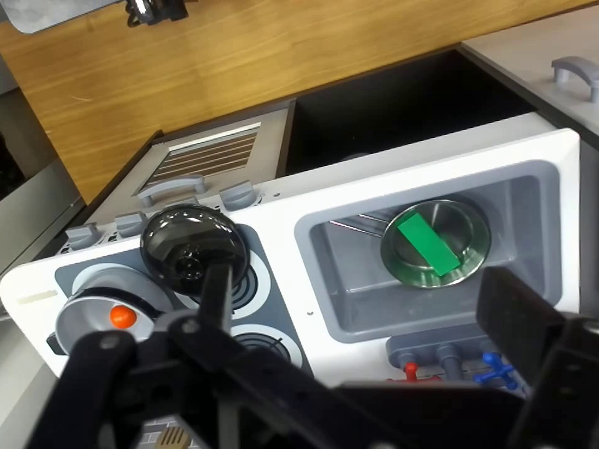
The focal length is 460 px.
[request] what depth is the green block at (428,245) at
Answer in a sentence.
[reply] The distance between the lens and the green block at (428,245) is 21.6 in.
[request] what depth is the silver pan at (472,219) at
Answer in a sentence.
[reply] The distance between the lens and the silver pan at (472,219) is 21.1 in.
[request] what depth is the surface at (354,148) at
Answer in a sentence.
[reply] The distance between the lens and the surface at (354,148) is 35.4 in.
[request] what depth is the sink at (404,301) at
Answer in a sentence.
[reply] The distance between the lens and the sink at (404,301) is 22.4 in.
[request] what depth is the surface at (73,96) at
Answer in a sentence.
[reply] The distance between the lens and the surface at (73,96) is 37.4 in.
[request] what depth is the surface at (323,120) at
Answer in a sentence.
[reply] The distance between the lens and the surface at (323,120) is 34.4 in.
